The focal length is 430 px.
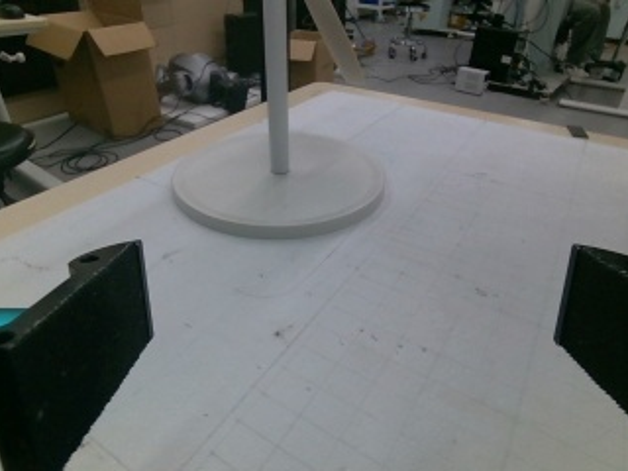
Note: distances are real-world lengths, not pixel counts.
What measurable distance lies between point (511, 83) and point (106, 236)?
11.425ft

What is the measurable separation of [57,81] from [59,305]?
8.867 feet

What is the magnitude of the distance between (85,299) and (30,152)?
3.938ft

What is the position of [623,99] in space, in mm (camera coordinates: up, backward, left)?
(904, -2818, -2048)

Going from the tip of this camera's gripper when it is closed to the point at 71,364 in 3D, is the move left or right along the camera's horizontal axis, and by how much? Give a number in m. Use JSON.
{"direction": "left", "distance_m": 0.045}

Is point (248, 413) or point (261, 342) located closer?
point (248, 413)

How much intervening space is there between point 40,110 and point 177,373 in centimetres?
261.8

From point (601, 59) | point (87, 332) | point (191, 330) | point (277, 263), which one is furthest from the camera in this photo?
point (601, 59)

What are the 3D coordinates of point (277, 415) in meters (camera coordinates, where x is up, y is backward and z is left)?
(-0.093, -0.219, 0.019)

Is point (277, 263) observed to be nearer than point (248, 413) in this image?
No

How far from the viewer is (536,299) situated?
303 mm

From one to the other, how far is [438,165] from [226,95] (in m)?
2.255

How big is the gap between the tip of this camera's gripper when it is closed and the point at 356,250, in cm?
23.3

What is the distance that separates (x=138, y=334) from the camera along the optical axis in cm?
8.3

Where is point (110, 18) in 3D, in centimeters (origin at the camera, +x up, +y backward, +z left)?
(108.6, -210.9, 101.7)

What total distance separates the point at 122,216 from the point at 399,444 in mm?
293

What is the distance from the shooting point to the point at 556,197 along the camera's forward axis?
1.423 feet

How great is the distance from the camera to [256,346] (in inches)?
10.10

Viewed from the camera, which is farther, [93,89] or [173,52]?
[173,52]

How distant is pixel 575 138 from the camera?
0.584m

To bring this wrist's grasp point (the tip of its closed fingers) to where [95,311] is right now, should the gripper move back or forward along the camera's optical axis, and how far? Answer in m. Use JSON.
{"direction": "back", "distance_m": 0.043}

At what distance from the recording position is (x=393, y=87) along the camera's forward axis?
316.4 cm

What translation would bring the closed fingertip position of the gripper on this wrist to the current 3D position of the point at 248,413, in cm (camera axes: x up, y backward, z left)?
(-8.4, -10.6, 4.3)

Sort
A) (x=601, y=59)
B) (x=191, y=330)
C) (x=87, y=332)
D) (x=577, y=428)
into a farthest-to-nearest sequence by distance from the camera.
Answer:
1. (x=601, y=59)
2. (x=191, y=330)
3. (x=577, y=428)
4. (x=87, y=332)

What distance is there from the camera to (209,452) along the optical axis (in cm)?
20.1

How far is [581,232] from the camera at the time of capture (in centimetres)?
38.0

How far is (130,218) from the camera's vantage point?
1.220ft
